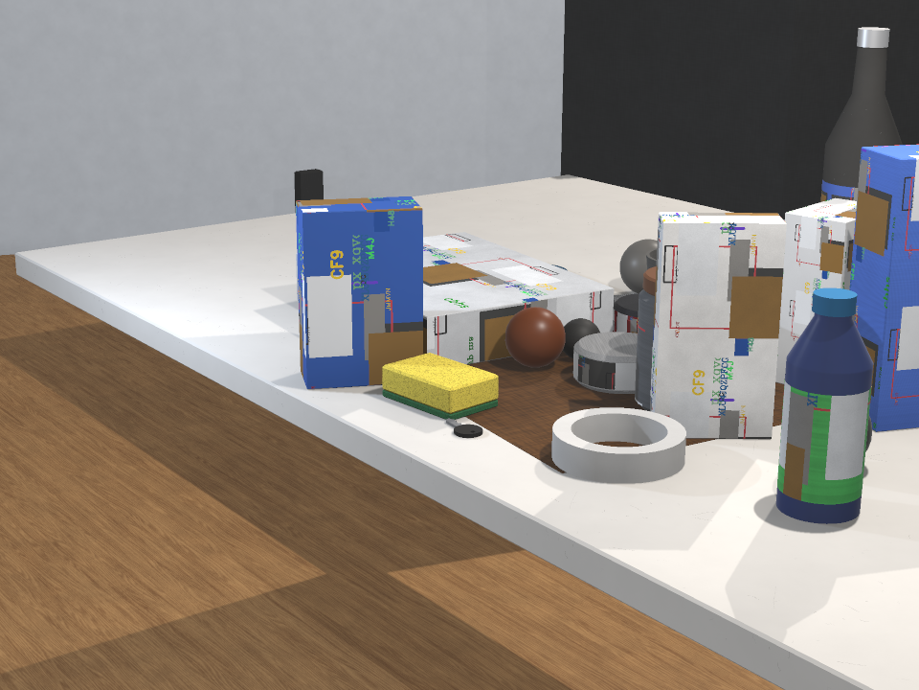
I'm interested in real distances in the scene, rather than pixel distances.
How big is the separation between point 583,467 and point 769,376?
0.183m

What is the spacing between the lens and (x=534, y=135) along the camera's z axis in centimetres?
480.5

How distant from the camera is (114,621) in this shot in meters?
2.230

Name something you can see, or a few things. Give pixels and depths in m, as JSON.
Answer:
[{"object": "sponge", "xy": [439, 386], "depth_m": 1.257}, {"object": "key", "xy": [464, 429], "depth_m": 1.228}]

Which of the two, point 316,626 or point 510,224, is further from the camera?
point 316,626

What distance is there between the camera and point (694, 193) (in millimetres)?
2628

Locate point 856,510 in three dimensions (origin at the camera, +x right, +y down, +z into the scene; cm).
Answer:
(28.4, 11.8, 106.5)

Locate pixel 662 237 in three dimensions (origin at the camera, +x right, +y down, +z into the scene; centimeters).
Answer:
(16.0, -8.5, 117.0)

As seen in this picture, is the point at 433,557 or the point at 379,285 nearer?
the point at 379,285

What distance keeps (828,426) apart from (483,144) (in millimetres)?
3799

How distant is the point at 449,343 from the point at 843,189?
428 millimetres

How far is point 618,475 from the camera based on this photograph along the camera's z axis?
1.124 metres

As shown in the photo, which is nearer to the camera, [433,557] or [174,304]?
[174,304]

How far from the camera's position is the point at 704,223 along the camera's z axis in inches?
45.91

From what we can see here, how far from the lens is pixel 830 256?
50.89 inches

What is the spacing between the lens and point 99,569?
2.398 meters

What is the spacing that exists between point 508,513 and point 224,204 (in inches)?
142.71

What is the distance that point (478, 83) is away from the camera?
470.3 cm
